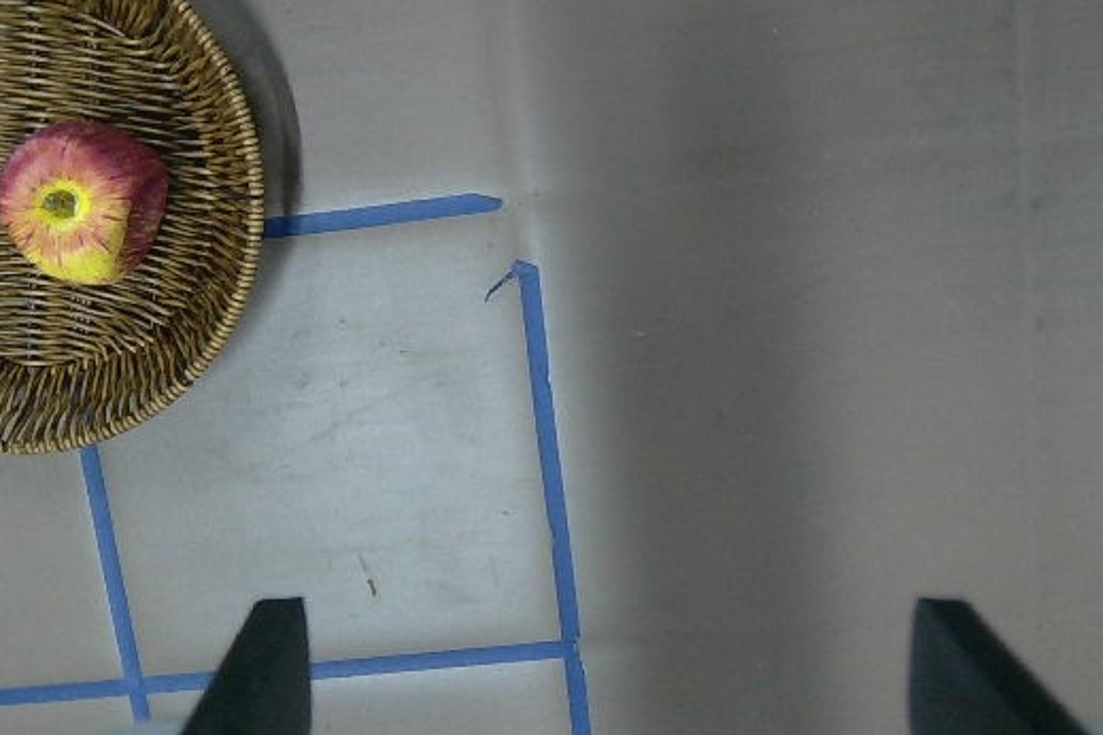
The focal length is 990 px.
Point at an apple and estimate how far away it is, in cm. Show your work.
Position in the image: (83, 185)
Opposite edges: (7, 163), (153, 236)
Size in pixels = √((153 - 7)² + (236 - 163)²) = 163 px
Physical size ≈ 6.8 cm
Distance from the camera = focal length · physical size / size in pixels = 990 · 6.8 / 163 = 41.3 cm
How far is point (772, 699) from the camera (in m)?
0.53
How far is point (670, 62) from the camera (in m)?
0.47
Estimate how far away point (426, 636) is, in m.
0.53
